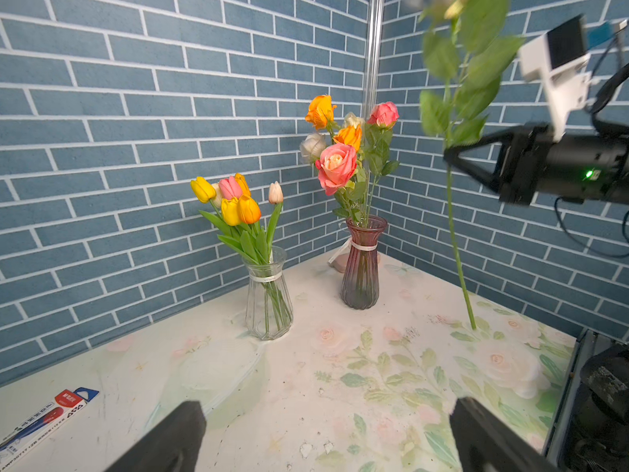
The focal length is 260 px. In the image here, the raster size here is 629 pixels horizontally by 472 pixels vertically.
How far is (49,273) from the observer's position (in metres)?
0.518

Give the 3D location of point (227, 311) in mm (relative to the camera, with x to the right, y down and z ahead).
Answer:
(-220, 182, 673)

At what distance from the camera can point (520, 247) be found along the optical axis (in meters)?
0.682

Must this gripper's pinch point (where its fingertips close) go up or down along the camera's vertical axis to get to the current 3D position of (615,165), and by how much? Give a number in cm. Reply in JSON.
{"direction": "up", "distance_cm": 11.7}

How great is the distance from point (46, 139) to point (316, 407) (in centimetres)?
62.0

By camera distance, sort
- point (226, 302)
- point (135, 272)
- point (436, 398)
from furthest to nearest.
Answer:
1. point (226, 302)
2. point (135, 272)
3. point (436, 398)

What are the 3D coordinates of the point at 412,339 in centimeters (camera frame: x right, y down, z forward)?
(22.7, 22.4, 58.4)

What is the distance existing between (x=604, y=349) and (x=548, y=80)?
2.116 feet

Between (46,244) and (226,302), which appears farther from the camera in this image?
(226,302)

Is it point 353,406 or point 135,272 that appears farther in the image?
point 135,272

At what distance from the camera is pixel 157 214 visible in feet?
2.000

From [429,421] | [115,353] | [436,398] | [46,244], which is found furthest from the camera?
[115,353]

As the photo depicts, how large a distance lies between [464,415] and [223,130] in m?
0.695

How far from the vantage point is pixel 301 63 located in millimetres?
746

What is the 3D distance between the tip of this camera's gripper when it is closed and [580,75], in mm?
357

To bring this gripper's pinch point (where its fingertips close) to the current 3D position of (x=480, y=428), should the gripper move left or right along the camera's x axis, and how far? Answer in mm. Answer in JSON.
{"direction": "right", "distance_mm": 43}

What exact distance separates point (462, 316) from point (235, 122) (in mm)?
729

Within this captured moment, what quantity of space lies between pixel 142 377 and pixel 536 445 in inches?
27.30

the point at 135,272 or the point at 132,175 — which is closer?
the point at 132,175

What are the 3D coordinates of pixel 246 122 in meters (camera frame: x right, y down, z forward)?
(-0.170, -0.262, 0.688)

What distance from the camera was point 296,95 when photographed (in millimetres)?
761

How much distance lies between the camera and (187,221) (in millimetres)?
657

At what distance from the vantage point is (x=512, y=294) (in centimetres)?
72.2

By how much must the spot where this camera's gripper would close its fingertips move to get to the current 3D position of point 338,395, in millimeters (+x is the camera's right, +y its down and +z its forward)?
(39, 216, 372)

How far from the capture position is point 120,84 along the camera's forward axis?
0.512m

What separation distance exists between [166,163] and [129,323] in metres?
0.359

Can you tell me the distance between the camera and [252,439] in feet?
1.310
